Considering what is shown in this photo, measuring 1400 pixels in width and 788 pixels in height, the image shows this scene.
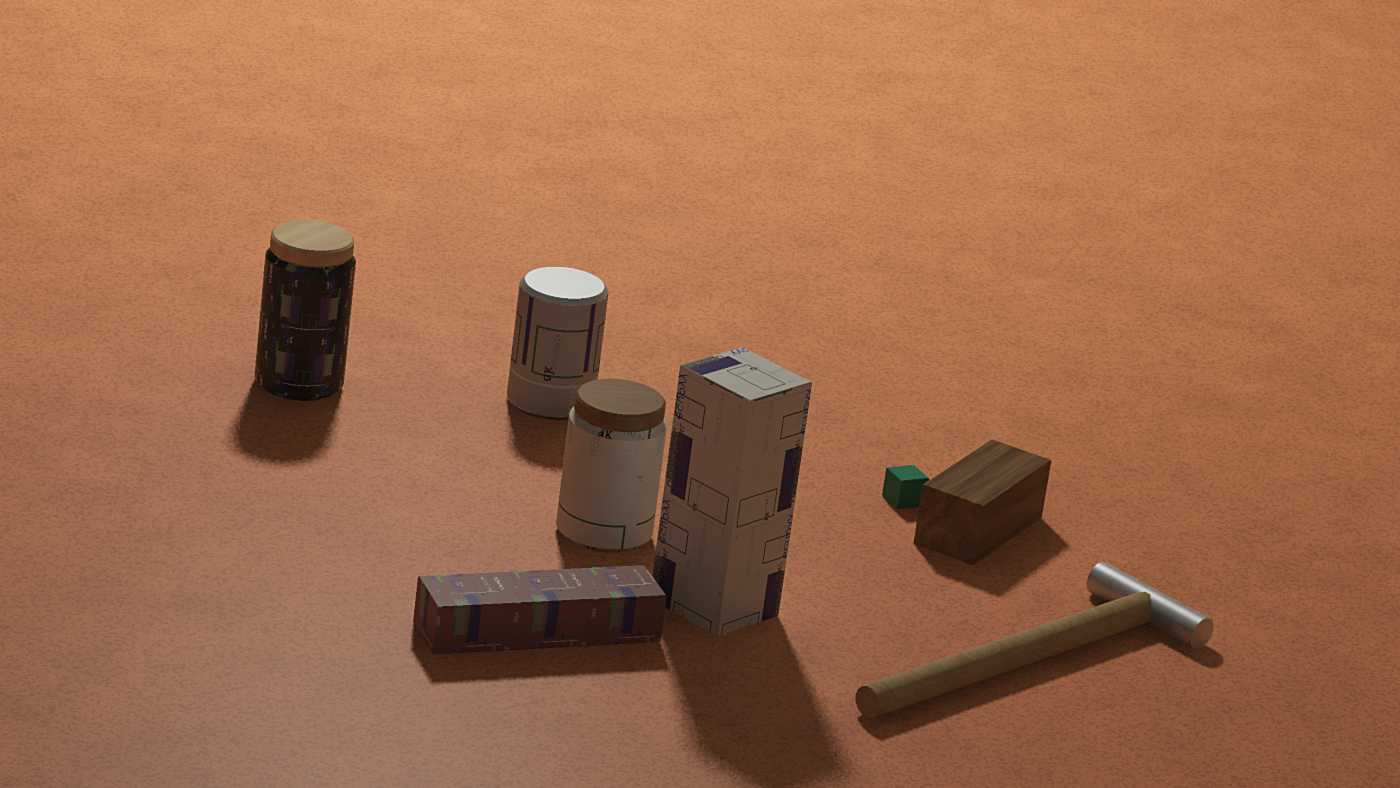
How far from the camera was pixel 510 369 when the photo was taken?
376.6cm

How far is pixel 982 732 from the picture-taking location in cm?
334.0

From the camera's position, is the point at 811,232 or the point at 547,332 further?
the point at 811,232

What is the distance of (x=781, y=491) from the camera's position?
341.7 centimetres

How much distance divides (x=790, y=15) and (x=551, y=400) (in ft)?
3.700

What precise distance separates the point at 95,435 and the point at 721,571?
0.552 meters

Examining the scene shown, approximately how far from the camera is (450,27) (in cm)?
460.9

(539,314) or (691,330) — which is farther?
(691,330)

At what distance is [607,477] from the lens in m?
3.506

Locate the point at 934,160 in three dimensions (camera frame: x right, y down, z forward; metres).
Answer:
(0.230, -0.229, 4.428)

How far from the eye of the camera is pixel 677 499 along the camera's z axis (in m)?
3.427

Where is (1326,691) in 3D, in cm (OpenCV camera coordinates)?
(48.1, 22.8, 347.1)

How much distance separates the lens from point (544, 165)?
428.6 centimetres

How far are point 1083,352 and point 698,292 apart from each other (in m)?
0.348

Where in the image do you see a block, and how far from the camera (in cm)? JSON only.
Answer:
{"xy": [982, 501], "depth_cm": 358.5}

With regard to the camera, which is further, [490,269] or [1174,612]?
[490,269]

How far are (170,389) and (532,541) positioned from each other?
0.371 metres

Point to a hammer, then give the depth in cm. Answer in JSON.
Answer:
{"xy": [1043, 641], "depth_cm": 344.3}

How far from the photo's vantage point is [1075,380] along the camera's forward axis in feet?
13.020
